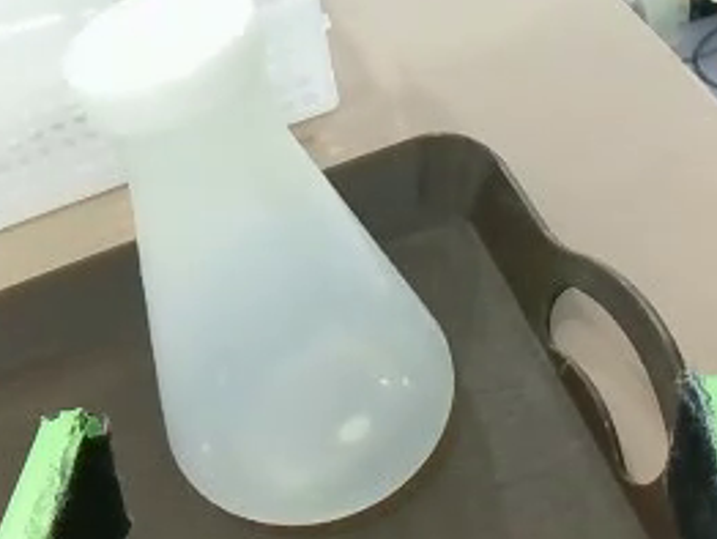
Of point [9, 480] and point [581, 157], the camera is closer to point [9, 480].
From the viewpoint of this photo, point [693, 206] is 39.3 centimeters away.
The camera sees point [658, 135] at a depth of 42.6 centimeters.
The camera sees point [540, 294] at a depth of 35.9 centimeters.
A string stretched from point [581, 157] to point [693, 206] would measure 5.9 centimeters.
Measured from the camera, point [34, 206] is 48.3 centimeters away.
The distance between the camera and point [398, 53] comes out to 51.5 centimeters.
